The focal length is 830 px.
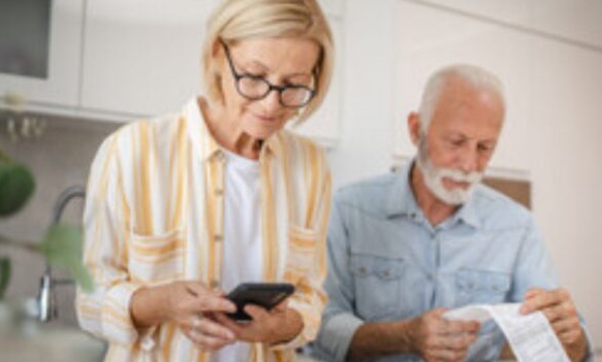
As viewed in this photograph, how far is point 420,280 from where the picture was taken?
1.92 m

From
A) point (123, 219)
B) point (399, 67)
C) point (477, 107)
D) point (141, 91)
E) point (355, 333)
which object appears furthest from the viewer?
point (399, 67)

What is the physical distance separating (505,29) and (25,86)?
74.1 inches

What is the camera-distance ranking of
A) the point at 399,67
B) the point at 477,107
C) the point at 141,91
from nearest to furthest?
1. the point at 477,107
2. the point at 141,91
3. the point at 399,67

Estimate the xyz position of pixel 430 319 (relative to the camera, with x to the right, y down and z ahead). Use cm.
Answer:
(25, 27, 161)

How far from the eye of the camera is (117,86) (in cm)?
245

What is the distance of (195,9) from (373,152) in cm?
80

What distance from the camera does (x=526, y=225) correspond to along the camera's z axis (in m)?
1.98

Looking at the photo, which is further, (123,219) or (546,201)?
(546,201)

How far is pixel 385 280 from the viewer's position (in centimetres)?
191

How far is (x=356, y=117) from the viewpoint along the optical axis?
9.69 feet

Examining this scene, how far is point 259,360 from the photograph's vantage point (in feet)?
4.82

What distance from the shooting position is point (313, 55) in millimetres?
1472

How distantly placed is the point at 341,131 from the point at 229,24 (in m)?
1.52

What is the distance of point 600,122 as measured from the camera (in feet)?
11.8

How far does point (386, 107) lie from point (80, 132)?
105 centimetres

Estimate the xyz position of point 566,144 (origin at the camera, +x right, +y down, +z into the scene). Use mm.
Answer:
(1127, -154, 3480)

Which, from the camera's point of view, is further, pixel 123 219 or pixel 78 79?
pixel 78 79

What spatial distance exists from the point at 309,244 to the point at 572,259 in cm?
226

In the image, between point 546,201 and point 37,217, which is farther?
point 546,201

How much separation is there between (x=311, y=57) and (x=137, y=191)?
1.25ft

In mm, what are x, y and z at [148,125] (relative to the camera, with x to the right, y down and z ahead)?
(-265, -97, 1453)

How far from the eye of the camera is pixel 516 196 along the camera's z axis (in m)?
3.25
